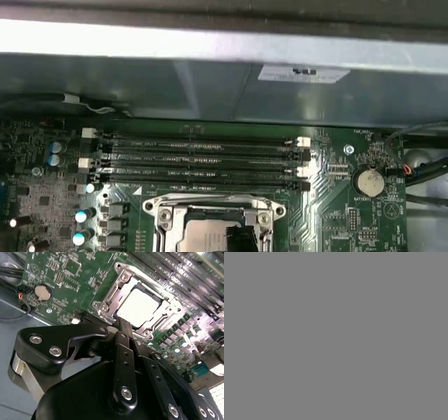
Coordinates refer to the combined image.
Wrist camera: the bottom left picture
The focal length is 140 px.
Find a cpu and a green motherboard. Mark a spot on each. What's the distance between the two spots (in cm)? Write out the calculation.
Cpu: pixel (138, 308), depth ≈ 17.5 cm
Green motherboard: pixel (63, 273), depth ≈ 16.7 cm
Offset across the image ≈ 10.1 cm
Depth offset = 17.5 - 16.7 = 0.8 cm
Straight-line distance = √(offset across the image² + depth offset²) = √(10.1² + 0.8²) = 10.1 cm
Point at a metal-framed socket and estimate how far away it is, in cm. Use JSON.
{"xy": [105, 308], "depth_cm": 18.4}
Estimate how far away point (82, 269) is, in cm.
16.2
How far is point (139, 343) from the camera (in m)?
0.126
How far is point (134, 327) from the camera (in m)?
0.197
